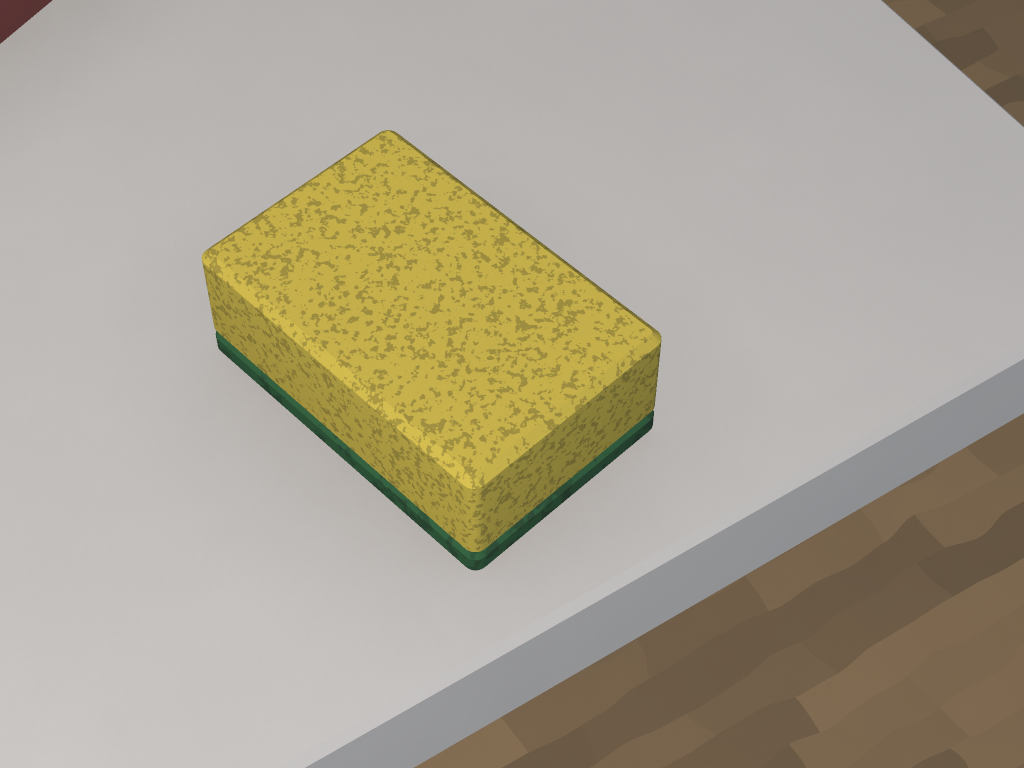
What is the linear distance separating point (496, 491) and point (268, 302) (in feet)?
0.21

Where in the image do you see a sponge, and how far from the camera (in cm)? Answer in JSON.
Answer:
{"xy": [433, 345], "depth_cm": 40.6}

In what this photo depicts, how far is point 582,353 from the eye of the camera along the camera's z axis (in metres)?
0.41

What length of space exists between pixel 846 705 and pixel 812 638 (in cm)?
4.6

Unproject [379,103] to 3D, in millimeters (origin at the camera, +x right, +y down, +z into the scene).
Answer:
(-33, -70, 494)

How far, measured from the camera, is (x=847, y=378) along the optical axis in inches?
17.42

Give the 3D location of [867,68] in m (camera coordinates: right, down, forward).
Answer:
(0.090, -0.080, 0.502)

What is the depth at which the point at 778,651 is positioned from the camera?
1.15m

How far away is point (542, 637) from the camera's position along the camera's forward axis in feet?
1.33

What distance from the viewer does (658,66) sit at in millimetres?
503

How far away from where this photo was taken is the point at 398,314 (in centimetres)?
41.1

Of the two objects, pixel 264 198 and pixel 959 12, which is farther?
pixel 959 12

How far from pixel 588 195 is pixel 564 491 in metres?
0.09

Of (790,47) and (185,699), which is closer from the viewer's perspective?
(185,699)

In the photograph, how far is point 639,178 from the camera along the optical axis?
479 mm

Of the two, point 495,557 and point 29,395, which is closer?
point 495,557

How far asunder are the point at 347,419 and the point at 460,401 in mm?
29

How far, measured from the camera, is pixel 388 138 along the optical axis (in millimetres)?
441
